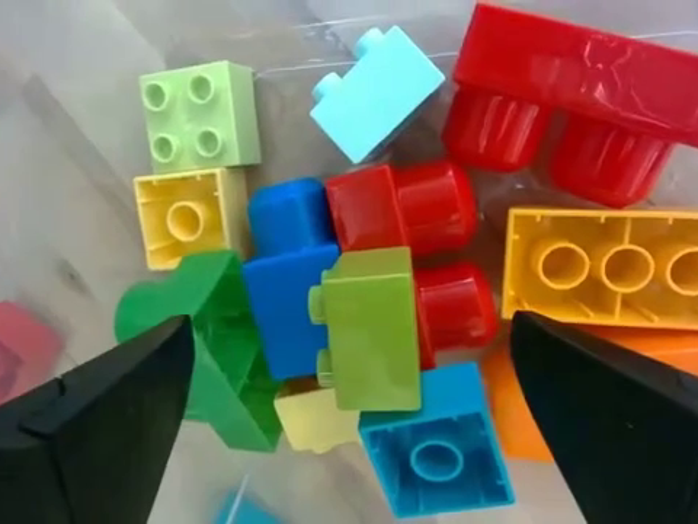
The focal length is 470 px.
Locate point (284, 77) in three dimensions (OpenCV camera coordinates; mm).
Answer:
(-23, -63, 162)

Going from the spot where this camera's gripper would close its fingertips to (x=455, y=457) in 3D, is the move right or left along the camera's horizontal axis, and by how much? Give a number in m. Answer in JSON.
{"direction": "right", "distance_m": 0.024}

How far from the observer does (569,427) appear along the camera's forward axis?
9.0 centimetres

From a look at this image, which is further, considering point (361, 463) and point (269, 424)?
point (361, 463)

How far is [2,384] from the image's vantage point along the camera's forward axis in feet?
0.599

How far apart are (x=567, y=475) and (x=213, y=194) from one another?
0.120m

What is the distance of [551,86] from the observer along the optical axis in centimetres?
12.0

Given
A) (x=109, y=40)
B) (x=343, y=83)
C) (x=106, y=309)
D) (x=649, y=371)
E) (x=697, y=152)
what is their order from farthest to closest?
1. (x=106, y=309)
2. (x=109, y=40)
3. (x=697, y=152)
4. (x=343, y=83)
5. (x=649, y=371)

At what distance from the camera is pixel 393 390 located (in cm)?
10.8

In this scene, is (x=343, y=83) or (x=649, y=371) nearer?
(x=649, y=371)

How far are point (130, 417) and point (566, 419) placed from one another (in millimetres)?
77

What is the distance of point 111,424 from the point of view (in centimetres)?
6.8

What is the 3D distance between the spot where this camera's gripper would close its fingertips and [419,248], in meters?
0.040

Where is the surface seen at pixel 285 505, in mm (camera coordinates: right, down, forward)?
(-27, 103, 197)

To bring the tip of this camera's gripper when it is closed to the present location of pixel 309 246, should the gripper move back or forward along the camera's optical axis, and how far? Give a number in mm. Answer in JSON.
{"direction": "forward", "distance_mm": 29}

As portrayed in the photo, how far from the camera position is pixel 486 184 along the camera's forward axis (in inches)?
6.13

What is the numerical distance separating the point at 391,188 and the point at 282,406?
7.5cm

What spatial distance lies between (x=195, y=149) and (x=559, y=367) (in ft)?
0.381

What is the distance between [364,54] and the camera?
0.420 feet

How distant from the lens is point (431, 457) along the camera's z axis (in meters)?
0.124

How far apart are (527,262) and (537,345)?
4.5 centimetres

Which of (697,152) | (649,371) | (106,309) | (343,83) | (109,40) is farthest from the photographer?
(106,309)

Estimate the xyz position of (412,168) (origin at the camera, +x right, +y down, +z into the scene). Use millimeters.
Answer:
(18, -27, 137)

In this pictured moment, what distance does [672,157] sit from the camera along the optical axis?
0.149 meters

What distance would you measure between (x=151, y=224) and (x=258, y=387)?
2.53 inches

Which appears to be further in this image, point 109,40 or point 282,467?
point 282,467

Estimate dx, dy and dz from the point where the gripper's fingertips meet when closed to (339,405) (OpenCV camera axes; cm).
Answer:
(-0.6, 1.5, 0.1)
